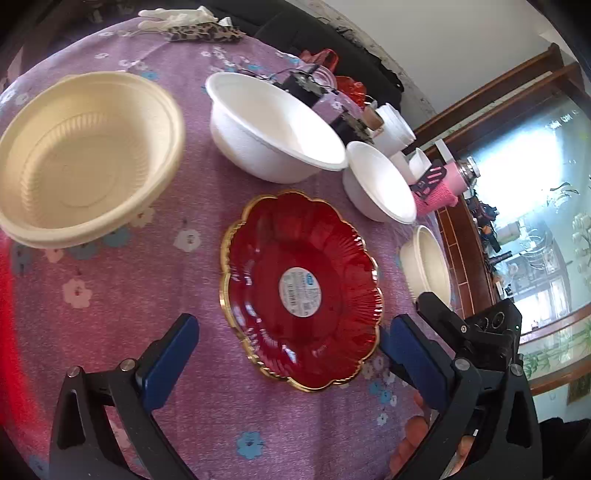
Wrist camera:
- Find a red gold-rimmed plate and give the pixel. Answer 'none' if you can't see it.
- column 301, row 288
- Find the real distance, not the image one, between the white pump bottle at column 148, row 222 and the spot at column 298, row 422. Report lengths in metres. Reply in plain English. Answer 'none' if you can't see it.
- none
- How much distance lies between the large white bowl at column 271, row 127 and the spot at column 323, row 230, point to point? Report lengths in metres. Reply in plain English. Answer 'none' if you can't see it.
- They're about 0.13 metres apart.
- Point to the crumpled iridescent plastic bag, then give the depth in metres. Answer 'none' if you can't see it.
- none
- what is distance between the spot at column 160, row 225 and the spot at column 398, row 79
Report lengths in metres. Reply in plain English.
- approx 1.72 metres
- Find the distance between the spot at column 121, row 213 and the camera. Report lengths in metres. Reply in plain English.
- 0.08 metres, roughly.
